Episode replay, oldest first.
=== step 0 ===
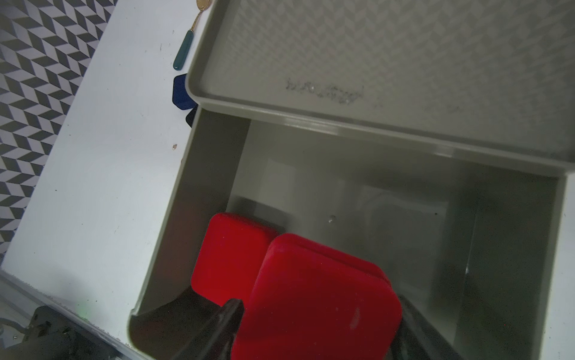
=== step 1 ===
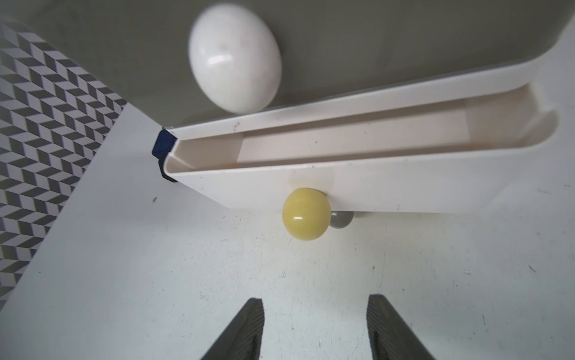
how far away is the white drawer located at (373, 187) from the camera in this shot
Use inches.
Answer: 4.2 in
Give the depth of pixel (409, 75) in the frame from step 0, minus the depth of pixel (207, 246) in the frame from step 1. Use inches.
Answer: -6.7 in
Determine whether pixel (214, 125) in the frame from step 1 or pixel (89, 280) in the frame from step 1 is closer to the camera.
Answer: Pixel (214, 125) in the frame from step 1
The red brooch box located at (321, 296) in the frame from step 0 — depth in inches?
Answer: 2.9 in
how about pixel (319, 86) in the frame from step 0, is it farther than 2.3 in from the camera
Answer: Yes
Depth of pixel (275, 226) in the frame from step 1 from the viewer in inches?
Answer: 9.6 in
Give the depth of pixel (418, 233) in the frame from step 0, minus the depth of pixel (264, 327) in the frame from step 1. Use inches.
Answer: -2.5 in
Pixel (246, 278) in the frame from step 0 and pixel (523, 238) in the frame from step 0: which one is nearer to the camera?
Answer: Pixel (523, 238) in the frame from step 0
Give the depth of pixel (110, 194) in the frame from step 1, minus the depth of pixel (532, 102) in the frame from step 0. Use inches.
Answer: 12.6 in
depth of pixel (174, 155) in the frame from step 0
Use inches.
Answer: 14.9 in
